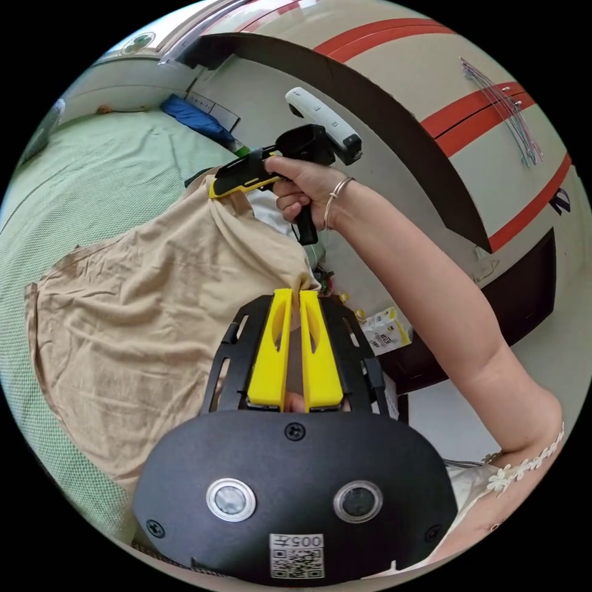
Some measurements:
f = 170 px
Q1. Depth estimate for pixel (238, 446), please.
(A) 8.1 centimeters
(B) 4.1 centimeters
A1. B

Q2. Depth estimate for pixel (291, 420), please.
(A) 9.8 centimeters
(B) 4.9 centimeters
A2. B

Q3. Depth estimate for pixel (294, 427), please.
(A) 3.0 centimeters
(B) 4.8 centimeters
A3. B

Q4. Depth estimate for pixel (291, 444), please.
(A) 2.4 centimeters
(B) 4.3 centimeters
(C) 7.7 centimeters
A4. B

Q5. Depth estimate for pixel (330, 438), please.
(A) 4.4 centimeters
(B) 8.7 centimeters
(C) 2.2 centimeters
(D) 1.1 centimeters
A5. A

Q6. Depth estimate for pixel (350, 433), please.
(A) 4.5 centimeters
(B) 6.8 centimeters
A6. A

